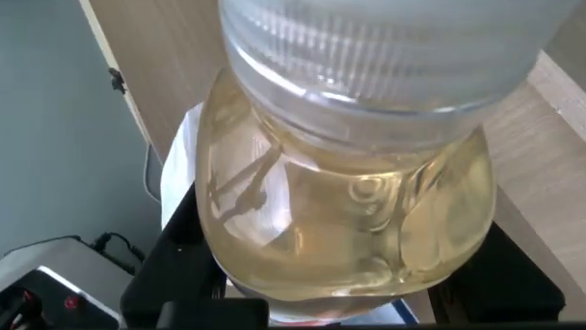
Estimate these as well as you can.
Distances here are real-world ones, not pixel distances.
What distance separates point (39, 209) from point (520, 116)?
123.1 centimetres
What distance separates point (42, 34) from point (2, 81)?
23.7 centimetres
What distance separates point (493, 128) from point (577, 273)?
21.6 centimetres
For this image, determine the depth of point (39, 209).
95.9 centimetres
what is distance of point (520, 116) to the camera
39.4 centimetres
